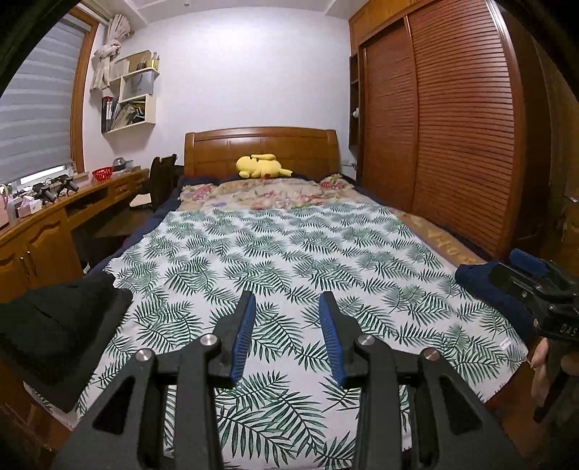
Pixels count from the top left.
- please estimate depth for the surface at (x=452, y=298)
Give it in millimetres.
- Somewhere near 484mm.
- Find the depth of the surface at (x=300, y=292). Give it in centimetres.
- Approximately 56.4cm.
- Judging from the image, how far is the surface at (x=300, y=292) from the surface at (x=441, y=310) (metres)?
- roughly 0.377m
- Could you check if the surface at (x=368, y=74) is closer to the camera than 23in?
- No
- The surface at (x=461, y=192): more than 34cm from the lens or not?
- Yes
